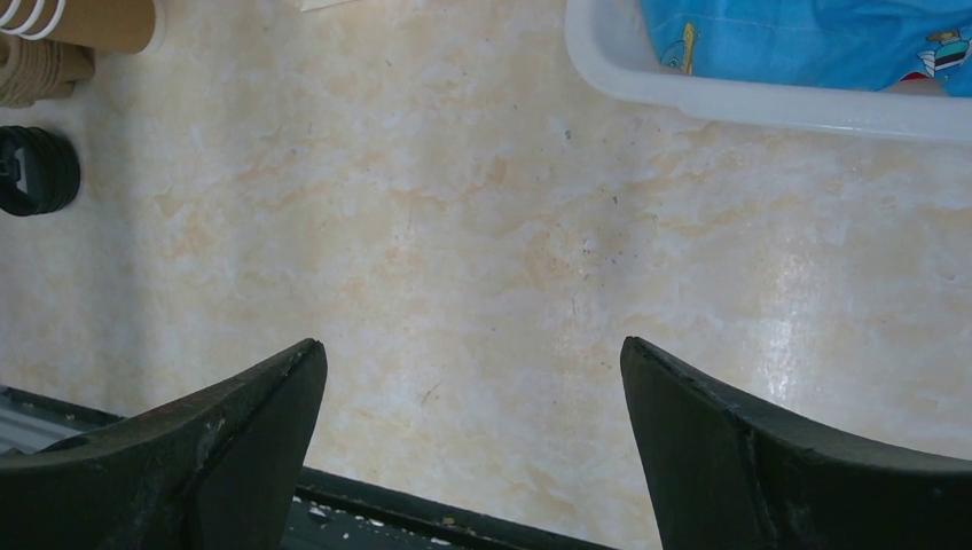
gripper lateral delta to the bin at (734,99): right by 4.5 inches
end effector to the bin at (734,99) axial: 4.8 inches
